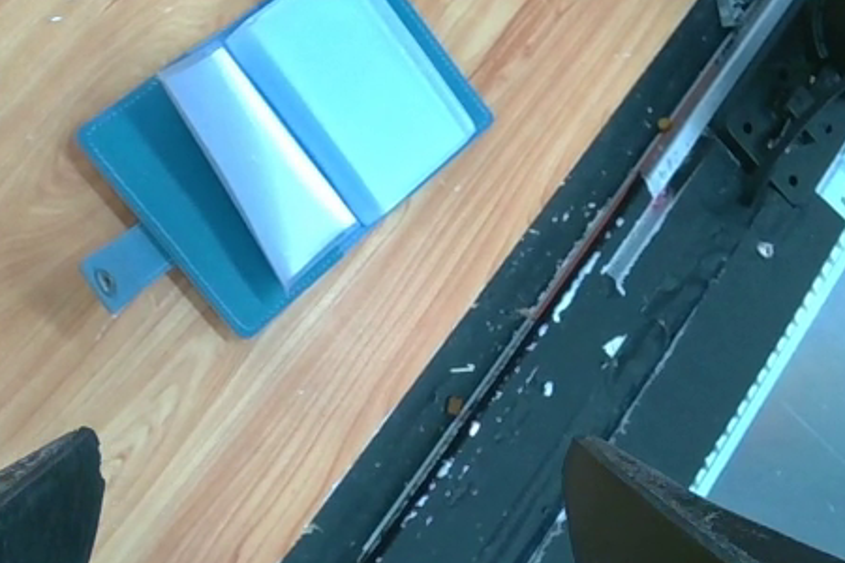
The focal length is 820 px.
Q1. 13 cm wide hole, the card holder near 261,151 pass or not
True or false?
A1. True

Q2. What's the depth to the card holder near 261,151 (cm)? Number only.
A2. 33.0

